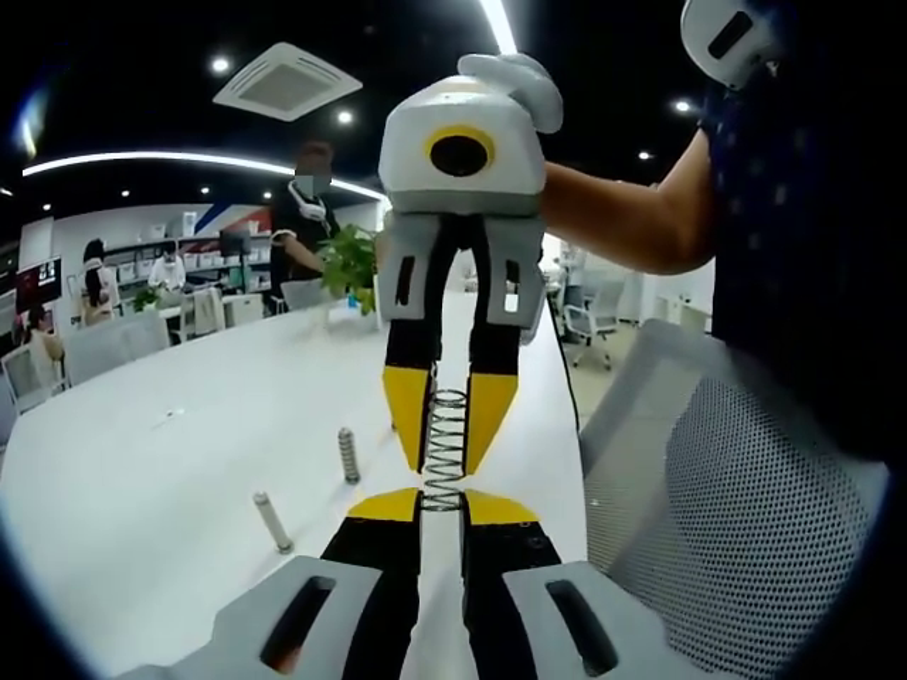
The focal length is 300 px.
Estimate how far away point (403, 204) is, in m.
0.138
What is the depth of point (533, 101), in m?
0.093
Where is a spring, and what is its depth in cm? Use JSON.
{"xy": [440, 454], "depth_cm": 12.7}
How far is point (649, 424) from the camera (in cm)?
24.6
